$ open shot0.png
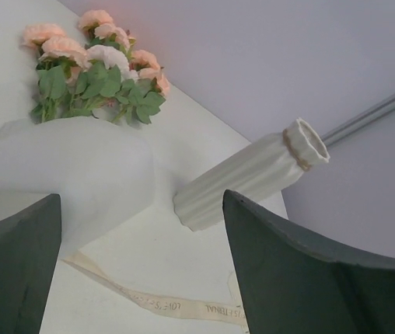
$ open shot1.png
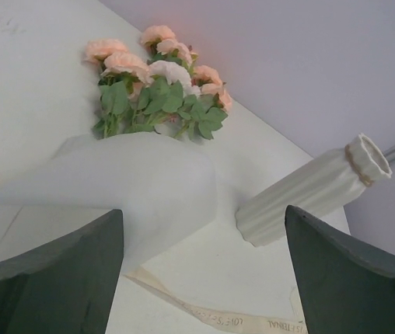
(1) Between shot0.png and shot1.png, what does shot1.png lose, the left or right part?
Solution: Right
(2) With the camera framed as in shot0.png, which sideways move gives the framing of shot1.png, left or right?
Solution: Left
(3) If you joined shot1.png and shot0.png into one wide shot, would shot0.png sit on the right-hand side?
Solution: Yes
